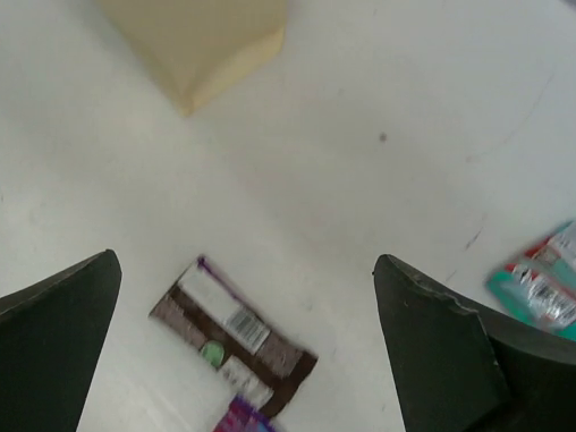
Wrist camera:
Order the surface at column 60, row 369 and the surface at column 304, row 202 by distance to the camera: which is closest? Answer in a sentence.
The surface at column 60, row 369 is nearer.
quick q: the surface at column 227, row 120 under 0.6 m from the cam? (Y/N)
Y
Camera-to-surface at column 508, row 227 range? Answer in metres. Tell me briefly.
Roughly 0.368 m from the viewpoint.
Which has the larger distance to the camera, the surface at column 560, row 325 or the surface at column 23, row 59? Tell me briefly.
Probably the surface at column 23, row 59.
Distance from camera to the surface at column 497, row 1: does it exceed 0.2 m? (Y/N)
Y
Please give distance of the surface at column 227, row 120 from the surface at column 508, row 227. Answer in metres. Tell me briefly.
About 0.252 m, straight-line.
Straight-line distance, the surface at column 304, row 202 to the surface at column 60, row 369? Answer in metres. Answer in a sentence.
That's roughly 0.281 m.
